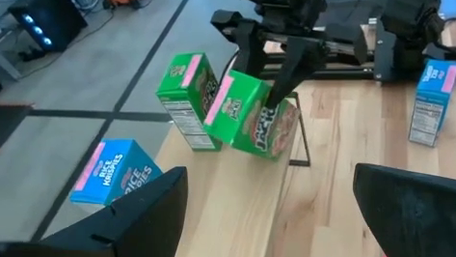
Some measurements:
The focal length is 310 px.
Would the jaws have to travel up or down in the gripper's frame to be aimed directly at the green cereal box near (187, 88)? down
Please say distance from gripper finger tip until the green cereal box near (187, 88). 0.265m
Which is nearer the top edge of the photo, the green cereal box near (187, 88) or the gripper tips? the green cereal box near (187, 88)
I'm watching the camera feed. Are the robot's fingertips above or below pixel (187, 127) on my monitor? below
